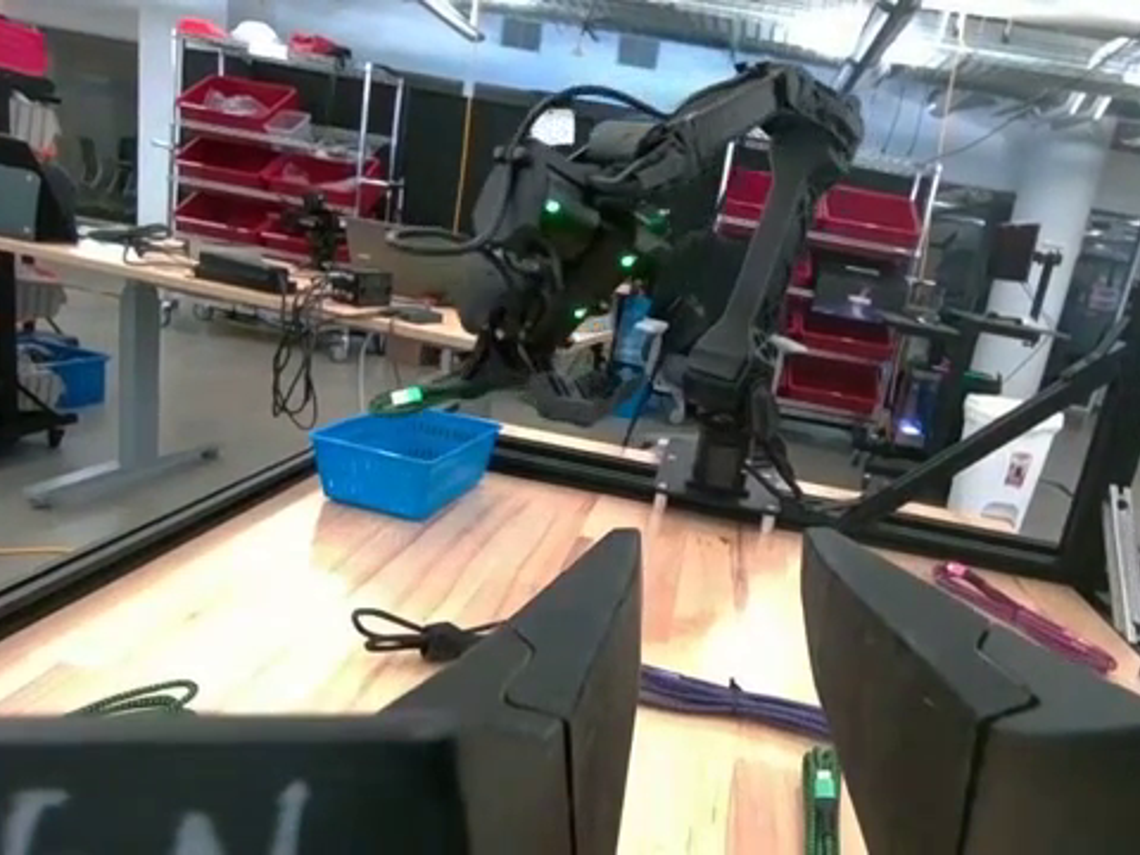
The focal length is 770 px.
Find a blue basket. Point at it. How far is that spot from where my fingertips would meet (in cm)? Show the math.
Where the fingertips would meet: pixel (728, 568), depth ≈ 11.0 cm
Blue basket: pixel (400, 461), depth ≈ 60.8 cm
Forward = object depth − fingertip depth = 60.8 − 11.0 = 49.8 cm
Right of the fingertips ≈ -21.3 cm
Down from the fingertips ≈ 0.3 cm
Total distance = √(forward² + right² + down²) = √(49.8² + (-21.3)² + 0.3²) = 54.2 cm
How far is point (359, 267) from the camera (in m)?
2.189
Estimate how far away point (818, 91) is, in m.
0.697
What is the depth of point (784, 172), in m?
0.736
